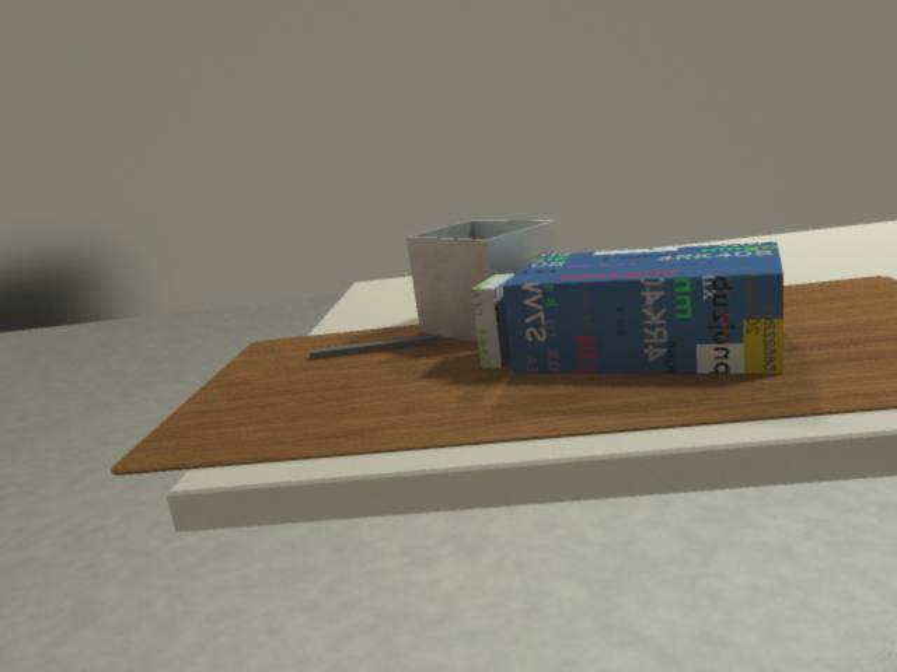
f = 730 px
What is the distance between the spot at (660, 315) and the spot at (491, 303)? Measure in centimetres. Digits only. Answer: 13
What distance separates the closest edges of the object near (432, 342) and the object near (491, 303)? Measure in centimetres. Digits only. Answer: 7
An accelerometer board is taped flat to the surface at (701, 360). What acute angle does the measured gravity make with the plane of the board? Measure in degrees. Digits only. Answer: 0
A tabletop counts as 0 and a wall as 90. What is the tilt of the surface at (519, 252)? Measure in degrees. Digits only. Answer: 90
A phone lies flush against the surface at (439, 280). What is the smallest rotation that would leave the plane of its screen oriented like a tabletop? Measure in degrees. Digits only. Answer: 90
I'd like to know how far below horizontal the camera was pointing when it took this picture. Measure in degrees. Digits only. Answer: 16
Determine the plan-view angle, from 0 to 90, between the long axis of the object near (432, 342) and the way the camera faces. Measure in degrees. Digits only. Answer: 87
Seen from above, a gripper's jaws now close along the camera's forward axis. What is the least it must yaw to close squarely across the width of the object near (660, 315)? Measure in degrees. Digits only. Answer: 21
